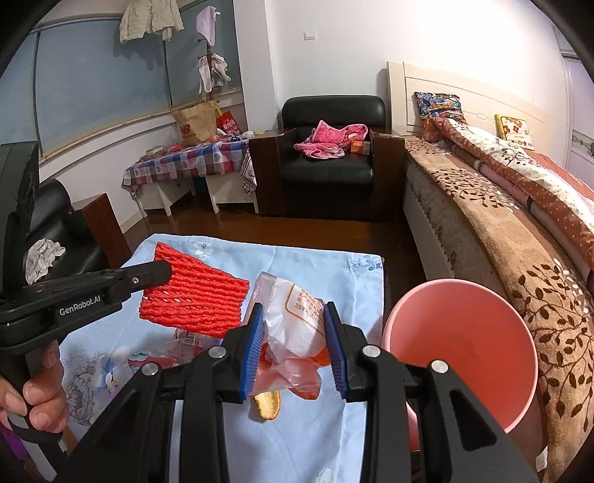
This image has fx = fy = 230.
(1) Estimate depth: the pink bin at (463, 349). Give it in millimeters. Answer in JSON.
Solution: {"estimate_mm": 278}
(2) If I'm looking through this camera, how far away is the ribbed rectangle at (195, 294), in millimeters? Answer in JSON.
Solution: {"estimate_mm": 172}
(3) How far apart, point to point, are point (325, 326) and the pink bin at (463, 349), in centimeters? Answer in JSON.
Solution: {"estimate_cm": 33.8}
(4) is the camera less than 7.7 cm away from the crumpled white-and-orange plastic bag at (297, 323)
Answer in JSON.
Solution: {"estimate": false}
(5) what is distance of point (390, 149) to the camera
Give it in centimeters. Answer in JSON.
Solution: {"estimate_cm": 106.3}
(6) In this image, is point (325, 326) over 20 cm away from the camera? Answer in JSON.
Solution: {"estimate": false}
